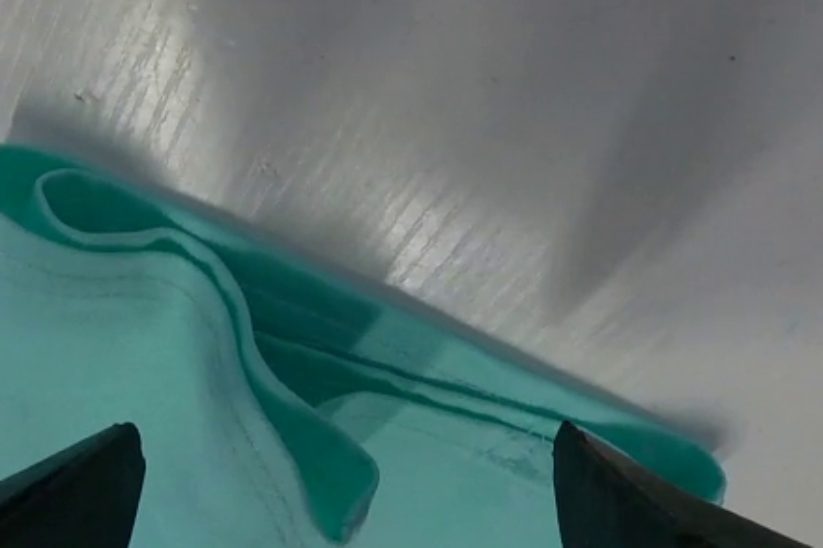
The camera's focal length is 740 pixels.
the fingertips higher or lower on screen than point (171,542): higher
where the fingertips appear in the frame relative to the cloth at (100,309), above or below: below
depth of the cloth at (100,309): 6 inches
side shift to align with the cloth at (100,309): left by 2 inches
